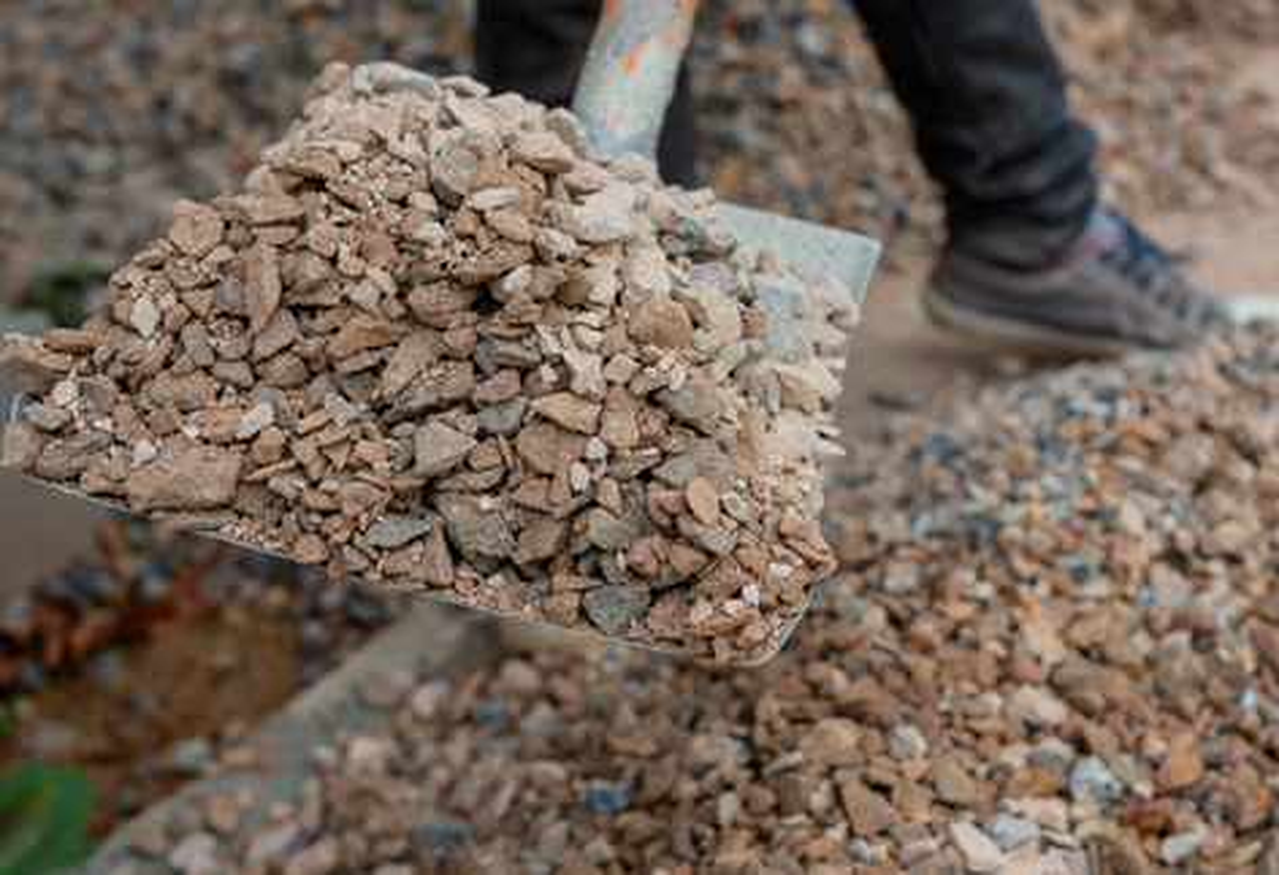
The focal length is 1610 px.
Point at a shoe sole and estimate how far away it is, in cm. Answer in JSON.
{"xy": [1014, 329], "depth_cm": 145.5}
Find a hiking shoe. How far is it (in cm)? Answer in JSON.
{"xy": [1077, 296], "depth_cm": 142.3}
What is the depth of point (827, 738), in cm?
109.8
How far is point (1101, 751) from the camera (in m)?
1.086
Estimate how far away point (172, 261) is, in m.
0.991
